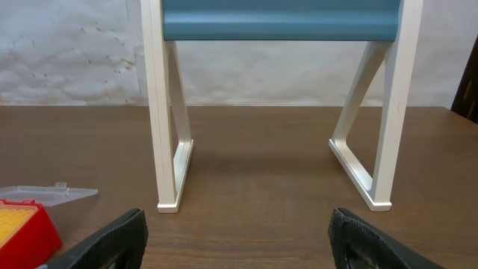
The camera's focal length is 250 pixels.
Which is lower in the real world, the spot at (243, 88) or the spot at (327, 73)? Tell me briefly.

The one that's lower is the spot at (243, 88).

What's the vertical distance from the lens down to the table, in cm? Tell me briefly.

The lens's height over the table is 25.3 centimetres.

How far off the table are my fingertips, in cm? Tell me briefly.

To bring its tips level with the table, the hand must descend 17.3 centimetres.

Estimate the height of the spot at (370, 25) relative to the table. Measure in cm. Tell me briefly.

Relative to the table, the height of the spot at (370, 25) is 22.1 centimetres.

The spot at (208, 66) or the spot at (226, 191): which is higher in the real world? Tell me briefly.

Of the spot at (208, 66) and the spot at (226, 191), the spot at (208, 66) is higher.

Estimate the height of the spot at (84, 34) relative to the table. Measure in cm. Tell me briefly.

Measured up from the table, the spot at (84, 34) is at 16.9 centimetres.

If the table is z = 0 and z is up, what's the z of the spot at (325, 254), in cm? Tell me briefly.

Relative to the table, the height of the spot at (325, 254) is 0.0 centimetres.

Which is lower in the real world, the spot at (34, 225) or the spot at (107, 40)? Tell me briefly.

Of the spot at (34, 225) and the spot at (107, 40), the spot at (34, 225) is lower.

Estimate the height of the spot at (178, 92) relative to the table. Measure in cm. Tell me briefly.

Measured up from the table, the spot at (178, 92) is at 12.0 centimetres.

